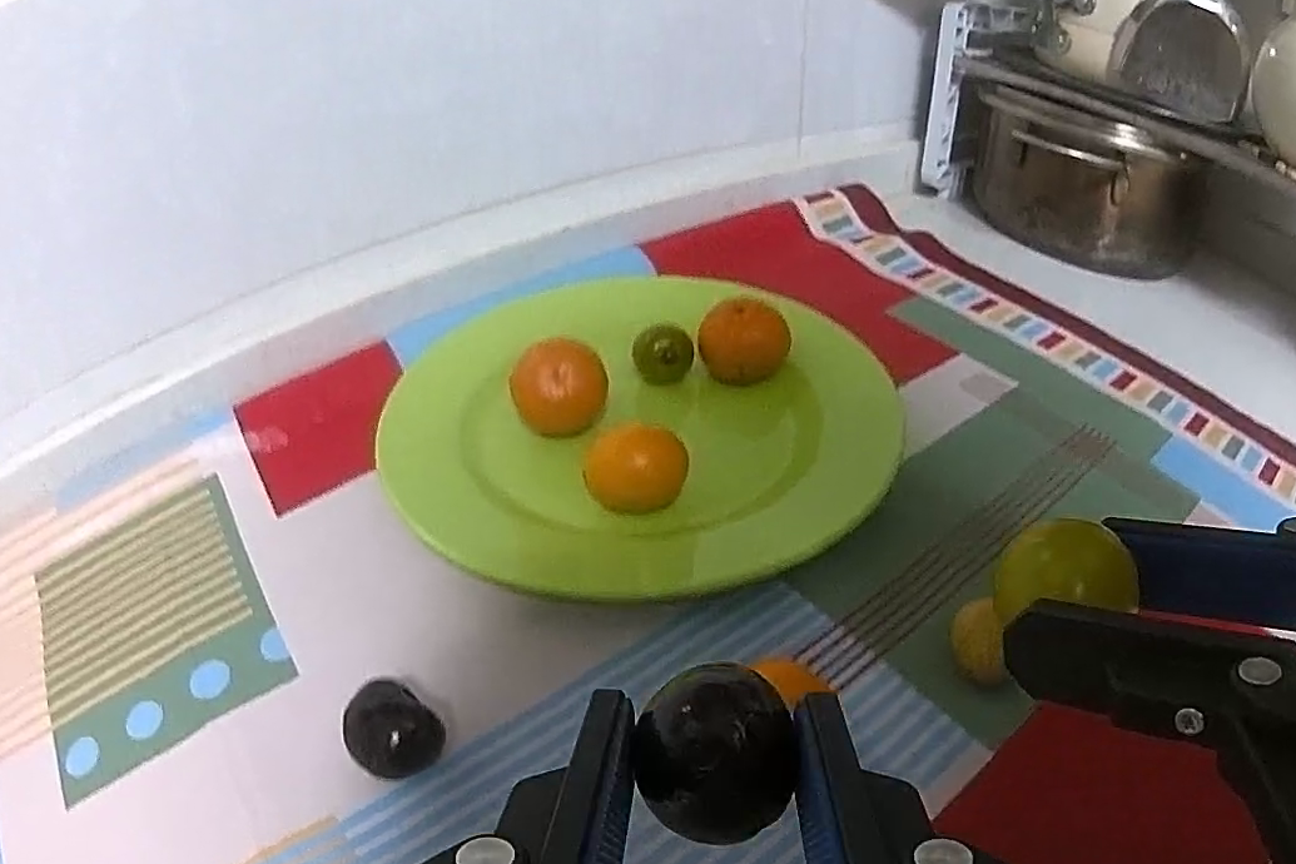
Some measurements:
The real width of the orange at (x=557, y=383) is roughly 40 millimeters.
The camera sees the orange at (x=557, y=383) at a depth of 299 millimeters.
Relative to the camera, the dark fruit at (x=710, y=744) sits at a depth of 107 millimeters.
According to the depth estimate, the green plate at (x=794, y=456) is 307 millimeters from the camera.
